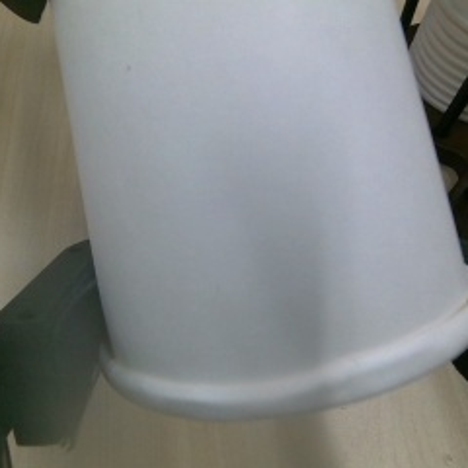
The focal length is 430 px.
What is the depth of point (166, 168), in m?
0.07
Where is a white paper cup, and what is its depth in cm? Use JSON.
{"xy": [250, 195], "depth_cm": 6.2}
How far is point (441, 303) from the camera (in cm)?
6.8
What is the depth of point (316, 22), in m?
0.06
